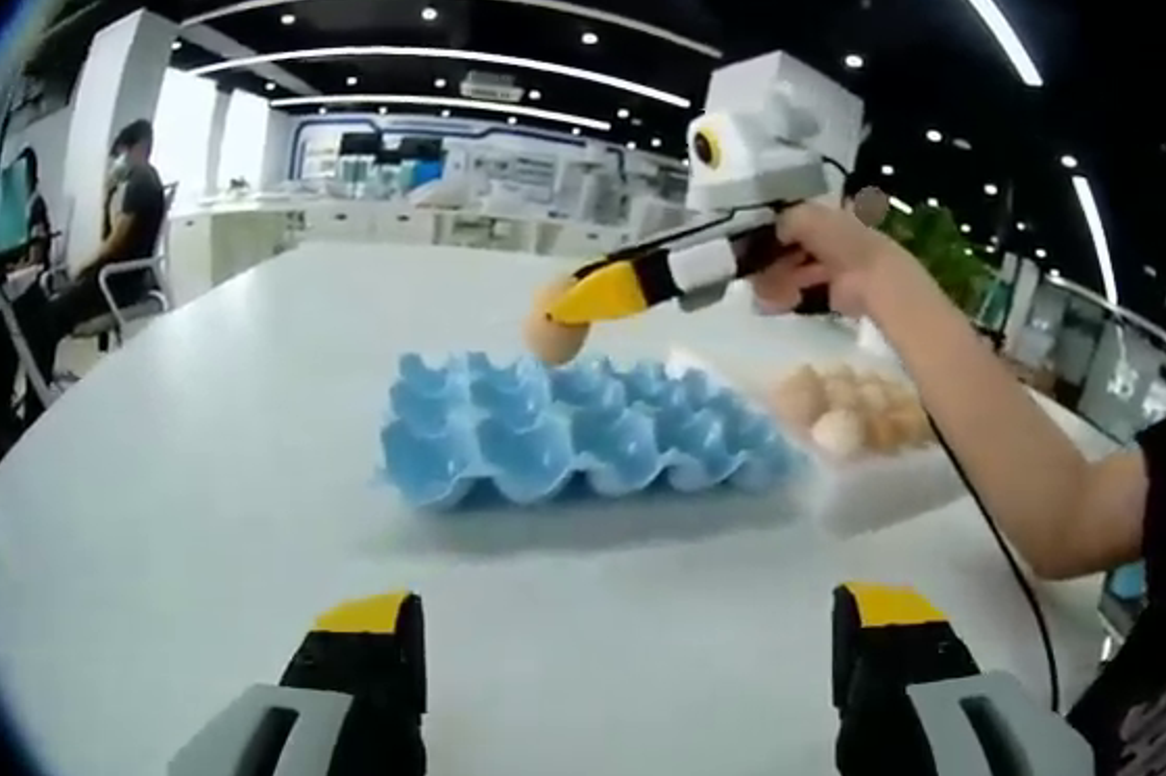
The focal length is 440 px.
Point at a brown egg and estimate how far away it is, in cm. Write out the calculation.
Position in the image: (551, 341)
Edges: (543, 288), (565, 361)
Size in the image = sqrt((565 - 543)^2 + (361 - 288)^2) = 76 px
Real size: about 4.3 cm
Distance from the camera = focal length * real size / size in the image = 440 * 4.3 / 76 = 24.9 cm
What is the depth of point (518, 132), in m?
4.824
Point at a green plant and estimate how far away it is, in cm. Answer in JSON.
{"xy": [927, 232], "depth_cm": 65.0}
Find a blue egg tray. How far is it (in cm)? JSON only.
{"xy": [528, 430], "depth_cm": 22.6}
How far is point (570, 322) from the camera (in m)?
0.228
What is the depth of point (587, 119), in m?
4.854
